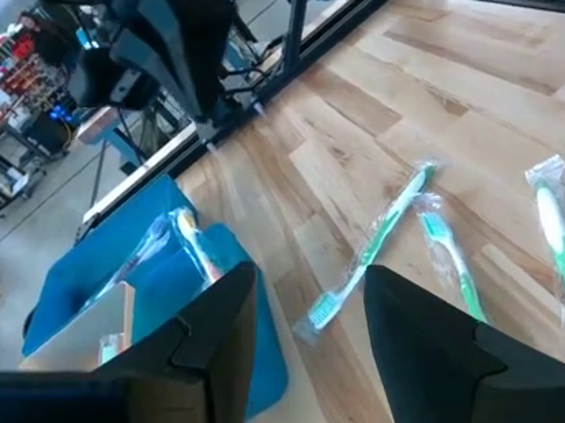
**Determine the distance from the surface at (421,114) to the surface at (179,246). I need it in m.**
That's roughly 0.307 meters.

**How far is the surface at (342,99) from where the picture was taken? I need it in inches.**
It's 24.3 inches away.

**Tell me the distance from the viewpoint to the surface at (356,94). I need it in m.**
Roughly 0.601 meters from the viewpoint.

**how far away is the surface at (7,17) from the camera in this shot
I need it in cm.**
It's roughly 474.3 centimeters from the lens.

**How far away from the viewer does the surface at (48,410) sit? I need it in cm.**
I'd estimate 3.4 centimeters.

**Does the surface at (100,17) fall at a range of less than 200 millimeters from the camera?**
No

